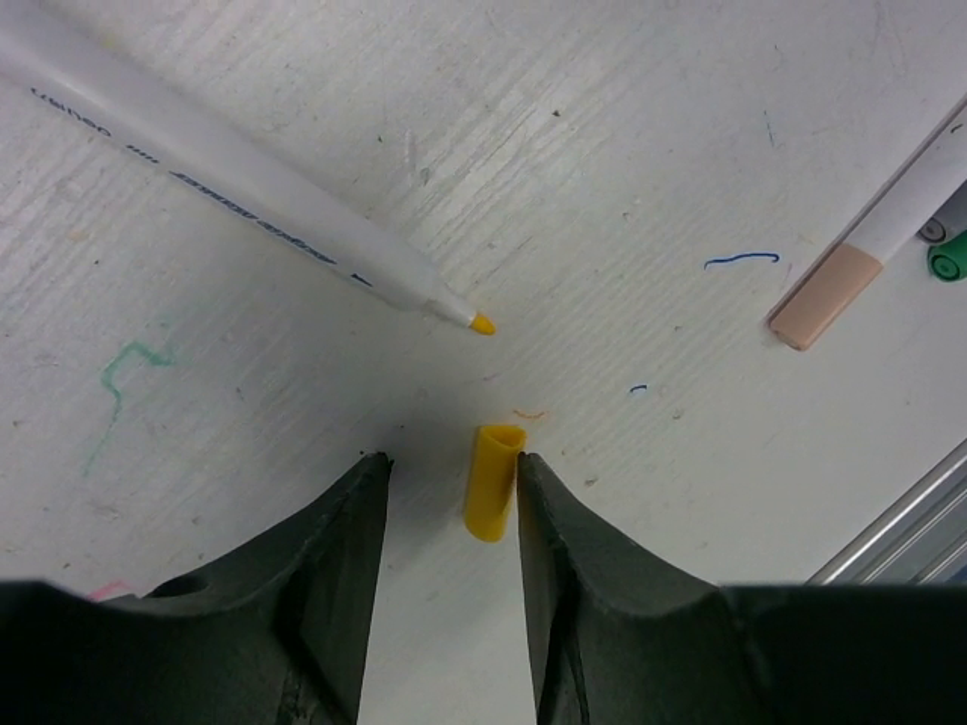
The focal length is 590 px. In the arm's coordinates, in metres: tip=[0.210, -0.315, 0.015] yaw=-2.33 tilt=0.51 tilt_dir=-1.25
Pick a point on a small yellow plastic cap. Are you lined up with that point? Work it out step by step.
Small yellow plastic cap: at (499, 444)
Where the gripper would land: (454, 449)
Offset right in the picture ≈ 0.009 m
Offset up in the picture ≈ 0.005 m
Picture right, in the arm's axes = (cos(yaw), sin(yaw)) = (cos(-2.33), sin(-2.33)) = (-0.688, -0.725)
Picture up, in the arm's axes = (-sin(yaw), cos(yaw)) = (0.725, -0.688)
Move = offset right × picture right + offset up × picture up = 0.009 × (-0.688, -0.725) + 0.005 × (0.725, -0.688) = (-0.003, -0.010) m
Target = tip + move = (0.210, -0.315) + (-0.003, -0.010) = (0.207, -0.325) m
Length of the move = √((-0.003)² + (-0.010)²) = 0.010 m
Lined up (within 0.02 m)? 0.010 < 0.02, so yes
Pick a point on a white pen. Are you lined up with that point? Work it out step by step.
White pen: at (65, 68)
Where the gripper would land: (454, 449)
Offset right in the picture ≈ -0.066 m
Offset up in the picture ≈ 0.087 m
Picture right, in the arm's axes = (cos(yaw), sin(yaw)) = (cos(-2.33), sin(-2.33)) = (-0.688, -0.725)
Picture up, in the arm's axes = (-sin(yaw), cos(yaw)) = (0.725, -0.688)
Move = offset right × picture right + offset up × picture up = -0.066 × (-0.688, -0.725) + 0.087 × (0.725, -0.688) = (0.108, -0.012) m
Target = tip + move = (0.210, -0.315) + (0.108, -0.012) = (0.318, -0.327) m
Length of the move = √(0.108² + (-0.012)²) = 0.109 m
Lined up (within 0.02 m)? 0.109 ≥ 0.02, so no
